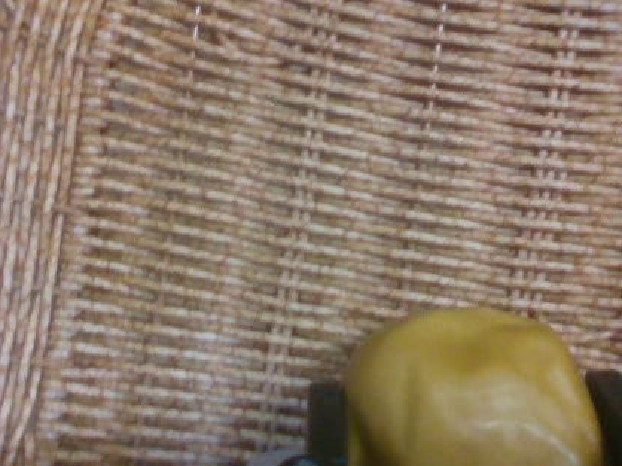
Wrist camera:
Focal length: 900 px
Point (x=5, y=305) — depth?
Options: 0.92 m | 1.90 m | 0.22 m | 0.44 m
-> 0.22 m
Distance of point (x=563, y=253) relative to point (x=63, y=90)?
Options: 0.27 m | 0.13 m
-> 0.13 m
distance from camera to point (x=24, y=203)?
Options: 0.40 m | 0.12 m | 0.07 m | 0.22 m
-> 0.22 m
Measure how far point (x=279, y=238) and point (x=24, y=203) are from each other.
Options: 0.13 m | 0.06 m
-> 0.06 m
